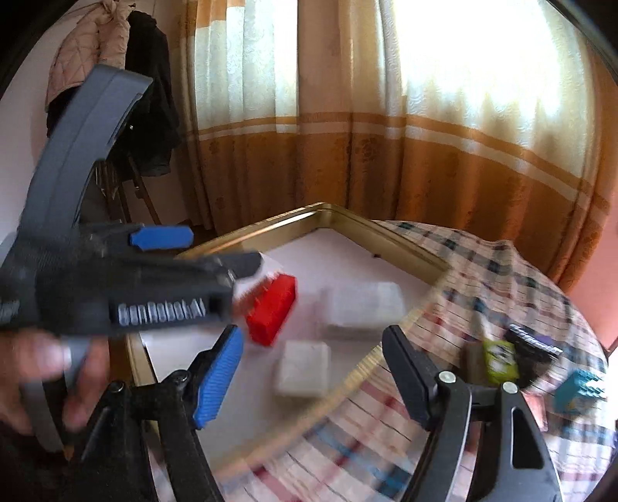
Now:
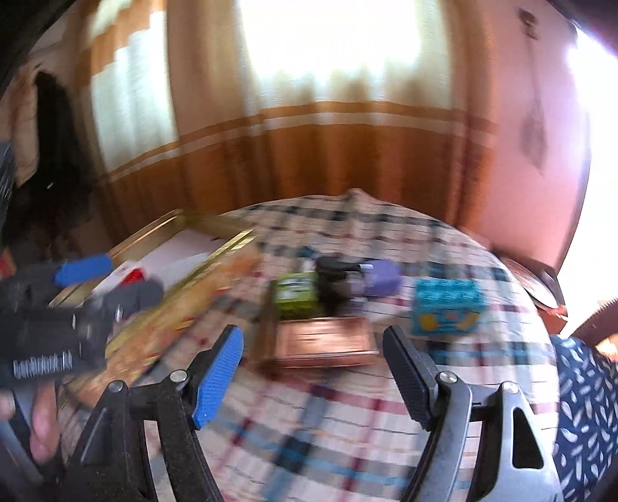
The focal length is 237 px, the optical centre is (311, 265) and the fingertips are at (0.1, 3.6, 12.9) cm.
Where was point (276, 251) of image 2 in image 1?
[448, 294]
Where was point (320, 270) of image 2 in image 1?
[515, 341]
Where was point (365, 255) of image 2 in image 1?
[524, 323]
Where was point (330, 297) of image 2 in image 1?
[526, 375]
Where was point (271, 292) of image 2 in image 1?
[467, 354]
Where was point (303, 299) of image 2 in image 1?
[509, 373]
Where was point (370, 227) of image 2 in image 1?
[523, 290]
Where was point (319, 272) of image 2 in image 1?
[514, 344]
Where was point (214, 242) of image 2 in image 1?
[378, 261]
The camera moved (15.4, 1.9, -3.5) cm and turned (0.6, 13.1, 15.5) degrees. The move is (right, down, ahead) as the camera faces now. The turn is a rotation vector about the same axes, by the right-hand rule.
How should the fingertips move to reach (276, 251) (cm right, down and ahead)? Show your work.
Match in image 1: (448, 294)
Lens distortion: too large to triangulate
Depth ≈ 31.4 cm
Right of the camera ≈ -4.7 cm
Down from the camera ≈ -2.0 cm
From the fingertips = (right, down, depth) − fingertips = (-4.7, -2.0, 31.4) − (0.1, 3.6, 12.9) = (-4.8, -5.6, 18.5) cm
Between the fingers? no
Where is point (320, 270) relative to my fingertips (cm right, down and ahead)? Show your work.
Match in image 1: (515, 341)
Lens distortion: too large to triangulate
Depth ≈ 21.5 cm
Right of the camera = (x − centre x) × depth / focal length = (320 − 311) × 21.5 / 237 = 0.8 cm
Down from the camera = (y − centre y) × depth / focal length = (270 − 265) × 21.5 / 237 = 0.5 cm
From the fingertips = (right, down, depth) − fingertips = (0.8, 0.5, 21.5) − (0.1, 3.6, 12.9) = (0.7, -3.1, 8.6) cm
Between the fingers? no
